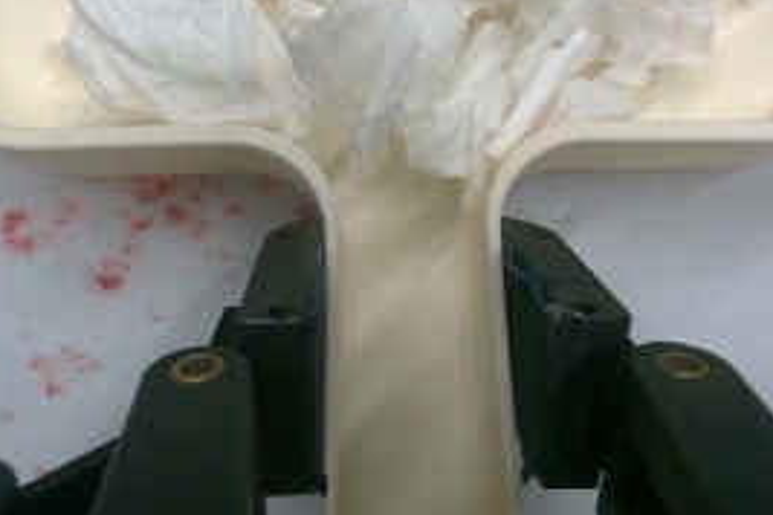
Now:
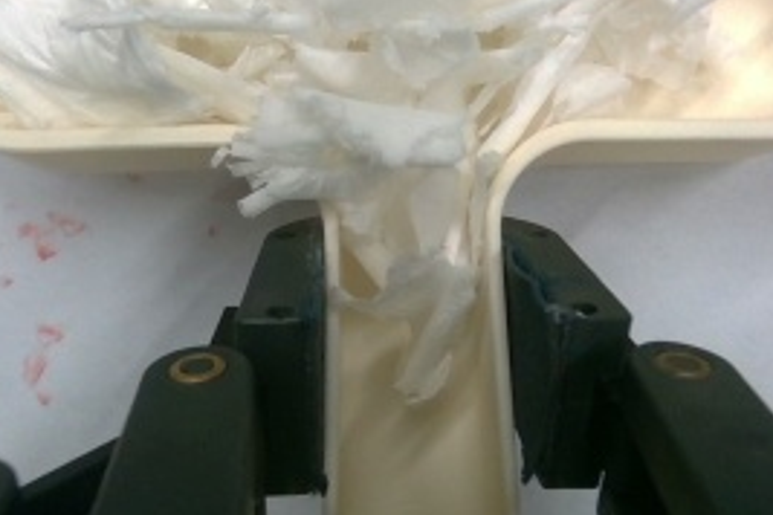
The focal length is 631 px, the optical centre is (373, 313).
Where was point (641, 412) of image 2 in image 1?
on the gripper
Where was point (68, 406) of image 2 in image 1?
out of view
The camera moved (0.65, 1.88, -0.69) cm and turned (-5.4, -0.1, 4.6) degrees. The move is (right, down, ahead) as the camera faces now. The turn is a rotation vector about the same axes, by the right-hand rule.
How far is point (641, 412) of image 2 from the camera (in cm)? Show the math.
In image 1: it moves with the camera, so can't triangulate
Estimated depth ≈ 6.1 cm
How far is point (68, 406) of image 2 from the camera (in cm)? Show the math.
In image 1: out of view, so can't triangulate
Estimated depth ≈ 11.8 cm
